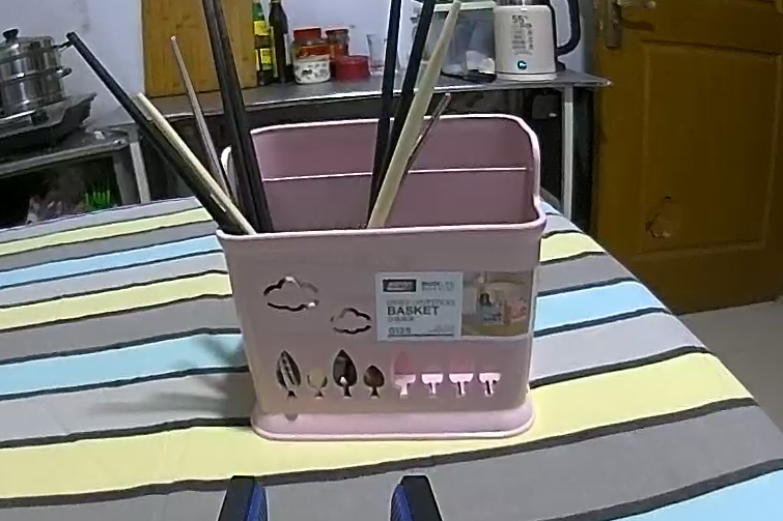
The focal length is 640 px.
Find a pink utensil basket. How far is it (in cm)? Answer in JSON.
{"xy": [406, 327], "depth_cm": 29.0}
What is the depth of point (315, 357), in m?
0.307
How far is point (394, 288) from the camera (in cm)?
28.1
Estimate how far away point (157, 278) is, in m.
0.533
